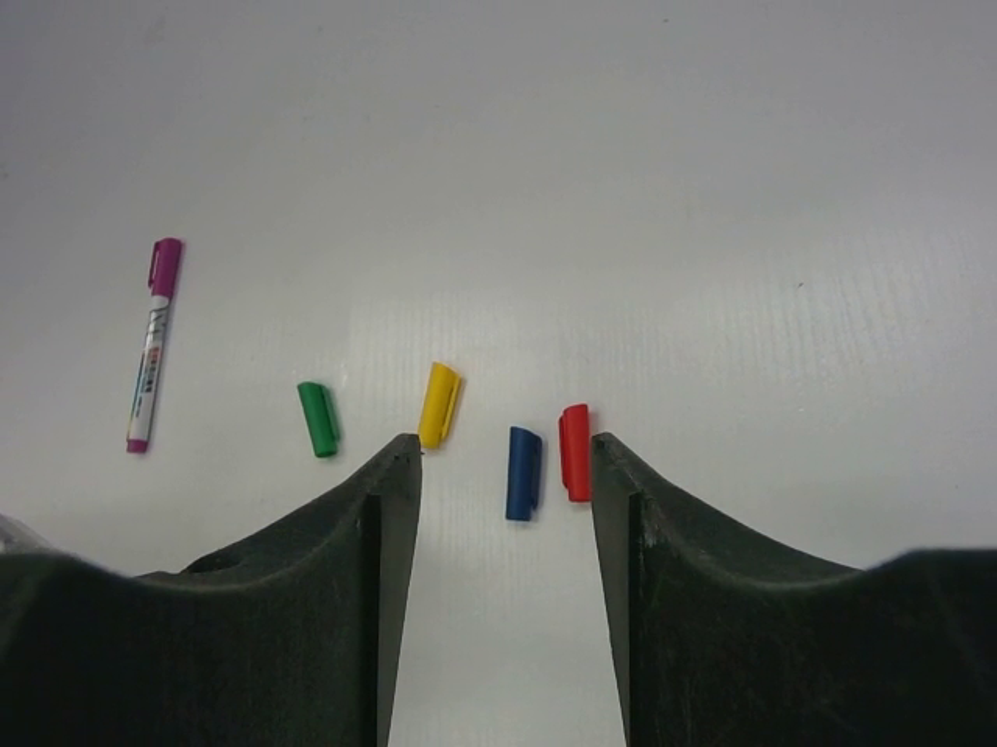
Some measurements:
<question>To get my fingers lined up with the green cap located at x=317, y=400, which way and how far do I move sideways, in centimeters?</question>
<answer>9.9 to the left</answer>
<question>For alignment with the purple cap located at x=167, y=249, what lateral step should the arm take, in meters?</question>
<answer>0.219 to the left</answer>
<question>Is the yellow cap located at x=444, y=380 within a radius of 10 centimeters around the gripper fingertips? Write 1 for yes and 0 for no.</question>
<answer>0</answer>
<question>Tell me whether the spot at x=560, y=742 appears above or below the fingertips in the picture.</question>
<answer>below</answer>
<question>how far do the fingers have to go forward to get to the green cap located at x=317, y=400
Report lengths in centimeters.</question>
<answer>11.1</answer>
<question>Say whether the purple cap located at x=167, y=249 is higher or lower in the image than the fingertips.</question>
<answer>higher</answer>
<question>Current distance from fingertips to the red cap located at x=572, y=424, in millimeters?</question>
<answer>122</answer>
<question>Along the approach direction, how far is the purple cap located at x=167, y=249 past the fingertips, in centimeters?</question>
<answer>23.1</answer>
